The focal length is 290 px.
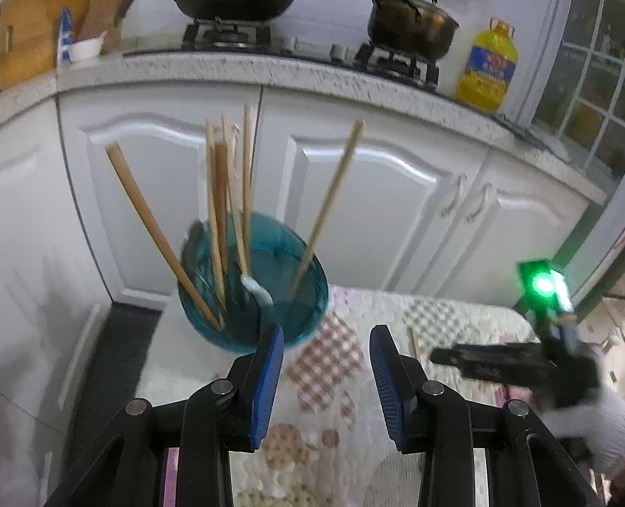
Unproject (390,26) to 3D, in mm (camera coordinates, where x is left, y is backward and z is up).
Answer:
(-176, -518, 541)

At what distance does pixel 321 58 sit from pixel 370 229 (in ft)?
1.211

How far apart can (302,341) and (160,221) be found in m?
0.531

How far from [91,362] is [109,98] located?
71.1cm

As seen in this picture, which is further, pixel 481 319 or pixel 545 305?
pixel 481 319

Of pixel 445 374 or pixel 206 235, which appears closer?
pixel 206 235

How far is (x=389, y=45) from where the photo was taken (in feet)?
1.832

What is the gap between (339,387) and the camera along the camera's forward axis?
0.967 ft

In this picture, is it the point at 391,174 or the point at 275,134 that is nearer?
the point at 275,134

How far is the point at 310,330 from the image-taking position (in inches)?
8.43

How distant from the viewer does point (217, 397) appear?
73mm

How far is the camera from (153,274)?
2.345ft

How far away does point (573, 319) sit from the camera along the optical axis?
0.147 meters

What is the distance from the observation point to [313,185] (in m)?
0.551

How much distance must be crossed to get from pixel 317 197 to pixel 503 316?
0.416m

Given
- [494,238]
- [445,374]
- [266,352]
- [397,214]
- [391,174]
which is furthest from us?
[494,238]

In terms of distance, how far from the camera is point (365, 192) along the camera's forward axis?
22.14 inches

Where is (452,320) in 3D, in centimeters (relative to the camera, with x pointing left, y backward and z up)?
(-21.0, -39.5, -10.0)

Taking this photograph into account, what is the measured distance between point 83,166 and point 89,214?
0.452ft

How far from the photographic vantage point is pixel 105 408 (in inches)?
22.28

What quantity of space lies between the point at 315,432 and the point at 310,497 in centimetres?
7.0

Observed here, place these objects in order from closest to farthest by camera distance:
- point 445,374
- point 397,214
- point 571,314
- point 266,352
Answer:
point 266,352 → point 571,314 → point 445,374 → point 397,214

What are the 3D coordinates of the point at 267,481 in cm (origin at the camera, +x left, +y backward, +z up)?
(4.3, -20.4, -20.6)
